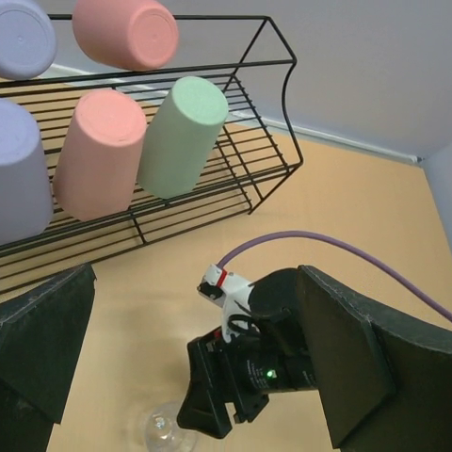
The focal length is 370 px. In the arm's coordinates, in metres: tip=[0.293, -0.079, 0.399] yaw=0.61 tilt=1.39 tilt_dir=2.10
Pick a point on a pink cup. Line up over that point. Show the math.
Pink cup: pixel (132, 35)
Going straight down, the gripper lands at: (90, 375)
Offset right in the picture ≈ -0.032 m, after correcting for the viewing angle (in raw pixels, the point is right of the landing spot)
Offset up in the picture ≈ 0.246 m
Picture right, in the arm's axes = (cos(yaw), sin(yaw)) = (cos(0.61), sin(0.61)) = (0.820, 0.573)
Picture up, in the arm's axes = (-sin(yaw), cos(yaw)) = (-0.573, 0.820)
Move = offset right × picture right + offset up × picture up = -0.032 × (0.820, 0.573) + 0.246 × (-0.573, 0.820) = (-0.167, 0.183) m
Goal = tip + move = (0.293, -0.079) + (-0.167, 0.183) = (0.126, 0.104) m
Length of the move = √((-0.167)² + 0.183²) = 0.248 m
Already lined up (within 0.02 m)? 0.248 ≥ 0.02, so no
